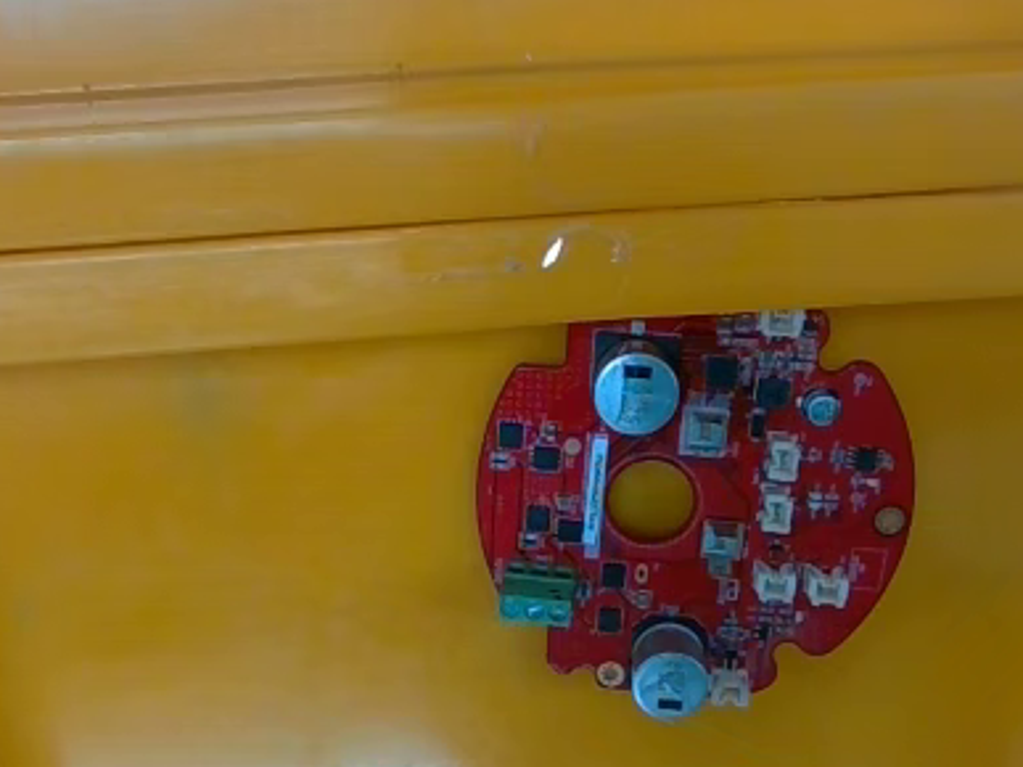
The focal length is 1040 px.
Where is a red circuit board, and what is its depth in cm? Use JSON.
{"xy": [849, 514], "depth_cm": 22.3}
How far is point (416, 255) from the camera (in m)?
0.144
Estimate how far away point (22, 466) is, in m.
0.217
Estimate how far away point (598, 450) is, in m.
0.220
